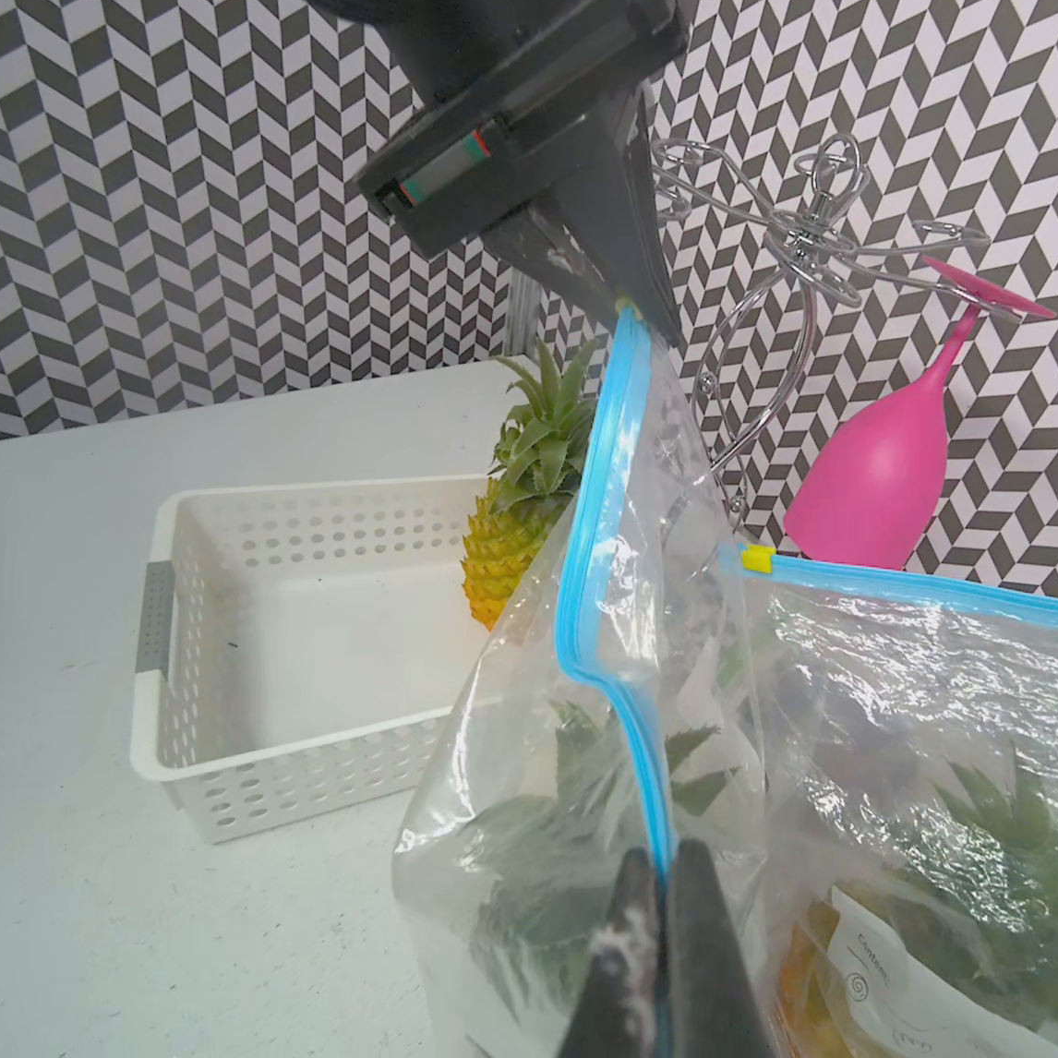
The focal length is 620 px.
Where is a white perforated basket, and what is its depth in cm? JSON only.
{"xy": [313, 640], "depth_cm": 45.4}
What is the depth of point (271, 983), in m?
0.30
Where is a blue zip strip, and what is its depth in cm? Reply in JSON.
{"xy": [583, 575], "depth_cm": 14.2}
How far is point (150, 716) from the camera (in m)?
0.30
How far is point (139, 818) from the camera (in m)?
0.35
